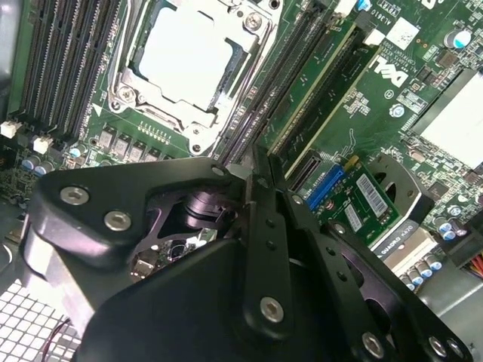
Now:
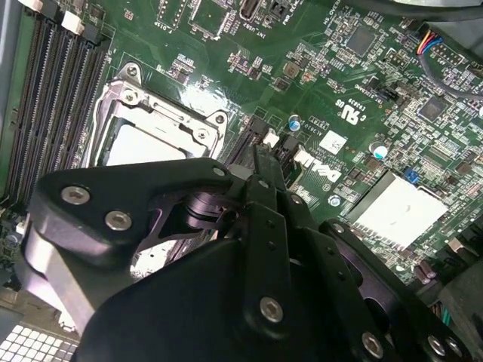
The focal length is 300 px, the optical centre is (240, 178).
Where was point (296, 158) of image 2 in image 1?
[367, 41]
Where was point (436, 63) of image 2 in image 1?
out of view
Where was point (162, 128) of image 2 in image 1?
[208, 13]
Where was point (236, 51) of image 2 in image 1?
out of view
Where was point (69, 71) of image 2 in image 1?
out of view
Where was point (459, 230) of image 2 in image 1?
out of view
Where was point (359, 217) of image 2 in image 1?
[427, 127]
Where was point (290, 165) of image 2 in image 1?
[355, 56]
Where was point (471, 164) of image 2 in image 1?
out of view
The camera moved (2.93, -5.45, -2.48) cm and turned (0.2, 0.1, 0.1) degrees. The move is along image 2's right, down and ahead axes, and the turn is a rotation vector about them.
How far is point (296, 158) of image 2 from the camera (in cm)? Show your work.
Match in image 1: (367, 41)
Lens distortion: small
Corrected for the turn = (367, 41) rotated by (-0.2, -0.1, -0.1) degrees = (366, 42)
Shift in y = 42 - 158 = -116 px
Pixels from centre = 42 - 178 = -136 px
Depth = (focal length × move down - pixels from centre × move ahead) / shift = (300 × (-5.45) - (-136) × (-2.48)) / (-116) = (-1635 - 337.28) / (-116) = -1972.28 / (-116) = 17.0 cm
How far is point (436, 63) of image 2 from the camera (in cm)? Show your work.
Match in image 1: out of view, so can't triangulate
Depth ≈ 15.8 cm
